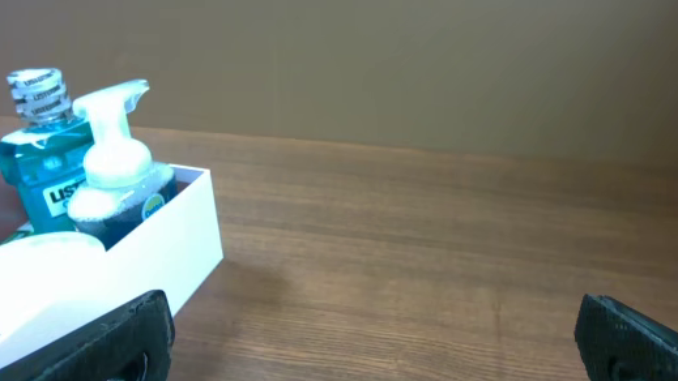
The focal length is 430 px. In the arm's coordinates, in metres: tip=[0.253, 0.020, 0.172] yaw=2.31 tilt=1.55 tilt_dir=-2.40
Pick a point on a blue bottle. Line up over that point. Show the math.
Blue bottle: pixel (39, 153)
Where the gripper would land: below the picture
Offset right in the picture ≈ -0.239 m
Offset up in the picture ≈ 0.192 m
Picture right, in the arm's axes = (cos(yaw), sin(yaw)) = (cos(2.31), sin(2.31)) = (-0.674, 0.739)
Picture up, in the arm's axes = (-sin(yaw), cos(yaw)) = (-0.739, -0.674)
Move = offset right × picture right + offset up × picture up = -0.239 × (-0.674, 0.739) + 0.192 × (-0.739, -0.674) = (0.019, -0.306) m
Goal = tip + move = (0.253, 0.020) + (0.019, -0.306) = (0.272, -0.286) m
Distance to move = √(0.019² + (-0.306)²) = 0.307 m
Lined up to begin with (within 0.02 m)? 0.307 ≥ 0.02, so no
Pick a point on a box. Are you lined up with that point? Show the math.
Box: pixel (163, 259)
Where the gripper would land: below the picture
Offset right in the picture ≈ -0.154 m
Offset up in the picture ≈ 0.172 m
Picture right, in the arm's axes = (cos(yaw), sin(yaw)) = (cos(2.31), sin(2.31)) = (-0.674, 0.739)
Picture up, in the arm's axes = (-sin(yaw), cos(yaw)) = (-0.739, -0.674)
Move = offset right × picture right + offset up × picture up = -0.154 × (-0.674, 0.739) + 0.172 × (-0.739, -0.674) = (-0.023, -0.230) m
Goal = tip + move = (0.253, 0.020) + (-0.023, -0.230) = (0.230, -0.210) m
Distance to move = √((-0.023)² + (-0.230)²) = 0.231 m
Lined up (within 0.02 m)? 0.231 ≥ 0.02, so no
